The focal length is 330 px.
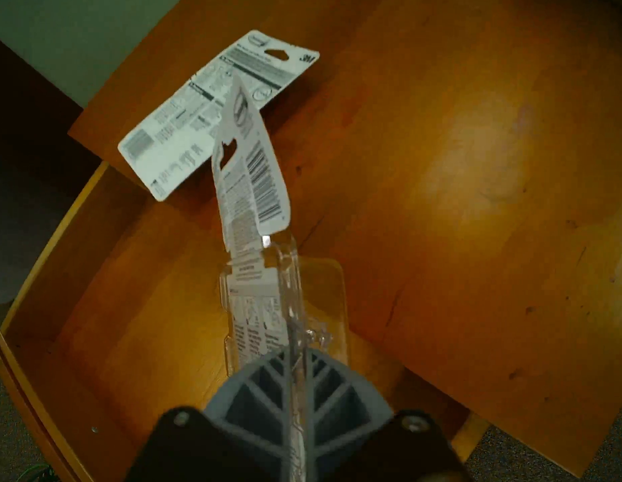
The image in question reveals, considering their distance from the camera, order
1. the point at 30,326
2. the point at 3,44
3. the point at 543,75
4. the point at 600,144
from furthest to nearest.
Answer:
1. the point at 3,44
2. the point at 30,326
3. the point at 543,75
4. the point at 600,144

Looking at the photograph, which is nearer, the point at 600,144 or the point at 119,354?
the point at 600,144

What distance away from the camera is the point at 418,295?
0.657ft

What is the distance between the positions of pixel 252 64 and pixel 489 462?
0.85 metres

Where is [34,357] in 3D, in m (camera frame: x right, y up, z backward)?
(-0.328, -0.134, -0.326)

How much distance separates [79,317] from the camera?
0.39m

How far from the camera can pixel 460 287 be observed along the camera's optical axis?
0.20 meters

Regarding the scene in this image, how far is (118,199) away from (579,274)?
450mm

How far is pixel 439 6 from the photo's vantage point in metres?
0.28

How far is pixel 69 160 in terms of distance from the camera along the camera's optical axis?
2.191 feet

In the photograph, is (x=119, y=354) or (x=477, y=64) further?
(x=119, y=354)

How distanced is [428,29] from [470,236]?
0.19 metres

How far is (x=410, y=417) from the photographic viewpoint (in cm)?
7.7

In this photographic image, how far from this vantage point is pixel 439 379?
0.595 ft

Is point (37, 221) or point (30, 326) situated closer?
point (30, 326)

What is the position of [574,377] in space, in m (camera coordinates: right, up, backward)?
(0.152, -0.076, -0.163)

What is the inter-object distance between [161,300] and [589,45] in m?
0.49

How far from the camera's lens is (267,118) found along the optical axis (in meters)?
0.28

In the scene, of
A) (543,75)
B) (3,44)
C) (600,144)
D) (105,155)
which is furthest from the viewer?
(3,44)

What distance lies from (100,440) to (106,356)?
0.10 metres

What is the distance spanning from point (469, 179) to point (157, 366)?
13.75 inches

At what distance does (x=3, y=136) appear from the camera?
52.2cm

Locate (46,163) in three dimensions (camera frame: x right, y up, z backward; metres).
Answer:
(-0.564, 0.174, -0.621)
